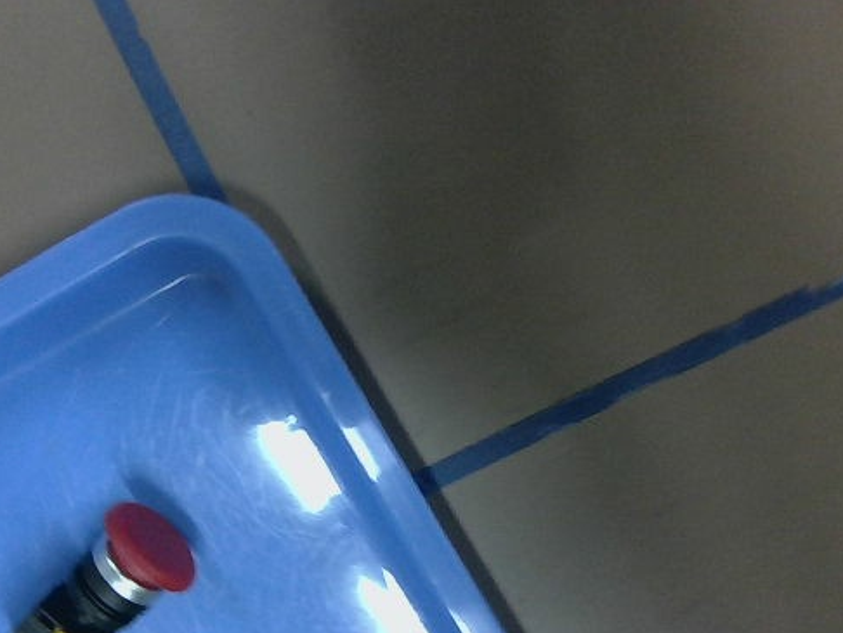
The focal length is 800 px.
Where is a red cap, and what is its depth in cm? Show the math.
Position in the image: (151, 552)
Opposite edges: (109, 511), (186, 588)
Size in the image = sqrt((186 - 109)^2 + (588 - 511)^2) = 109 px
Actual size ≈ 3.8 cm
Distance = focal length * actual size / size in the image = 800 * 3.8 / 109 = 27.9 cm
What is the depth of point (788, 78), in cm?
27.8
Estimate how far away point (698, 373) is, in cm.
29.5
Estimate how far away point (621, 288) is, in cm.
29.0
